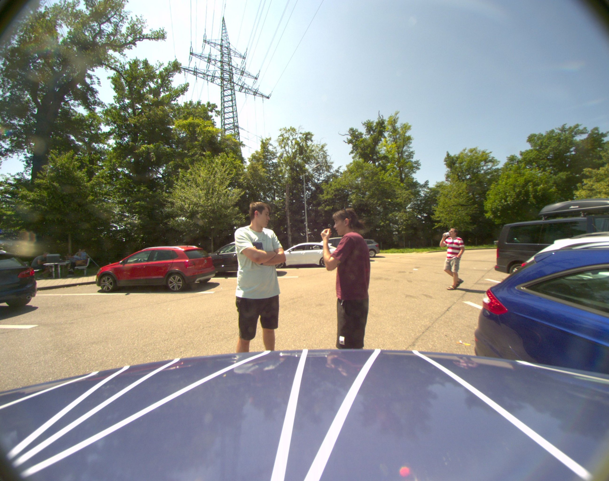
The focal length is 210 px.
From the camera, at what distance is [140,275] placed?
696cm

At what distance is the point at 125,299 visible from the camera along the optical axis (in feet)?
22.3

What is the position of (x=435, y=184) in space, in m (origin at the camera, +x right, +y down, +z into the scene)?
(26.52, -11.93, 43.71)

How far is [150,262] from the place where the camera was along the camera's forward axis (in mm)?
7105

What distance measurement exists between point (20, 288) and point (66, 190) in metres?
10.9

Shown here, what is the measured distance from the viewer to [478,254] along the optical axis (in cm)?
1859

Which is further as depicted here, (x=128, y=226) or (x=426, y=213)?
(x=426, y=213)

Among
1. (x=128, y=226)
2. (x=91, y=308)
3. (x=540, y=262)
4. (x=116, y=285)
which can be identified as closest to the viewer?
(x=540, y=262)

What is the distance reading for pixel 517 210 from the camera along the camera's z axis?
2419 cm

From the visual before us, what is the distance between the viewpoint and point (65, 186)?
38.7 ft

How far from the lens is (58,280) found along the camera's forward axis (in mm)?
9942

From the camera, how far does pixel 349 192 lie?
1155 inches

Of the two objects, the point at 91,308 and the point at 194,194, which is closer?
the point at 91,308

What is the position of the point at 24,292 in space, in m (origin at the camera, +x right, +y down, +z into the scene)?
(-7.11, 1.26, 5.41)

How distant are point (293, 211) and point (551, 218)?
2337 cm

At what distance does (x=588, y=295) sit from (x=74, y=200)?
18296 mm

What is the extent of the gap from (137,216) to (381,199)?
89.2 feet

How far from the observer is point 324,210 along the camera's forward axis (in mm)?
26073

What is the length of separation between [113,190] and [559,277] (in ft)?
90.7

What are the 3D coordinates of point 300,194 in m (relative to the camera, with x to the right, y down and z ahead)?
(-0.76, -7.53, 33.36)

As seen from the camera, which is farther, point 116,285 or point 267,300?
point 116,285

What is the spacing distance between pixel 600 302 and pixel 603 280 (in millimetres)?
159

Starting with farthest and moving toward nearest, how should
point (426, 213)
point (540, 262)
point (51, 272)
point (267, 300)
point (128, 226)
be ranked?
point (426, 213) > point (128, 226) > point (51, 272) > point (540, 262) > point (267, 300)
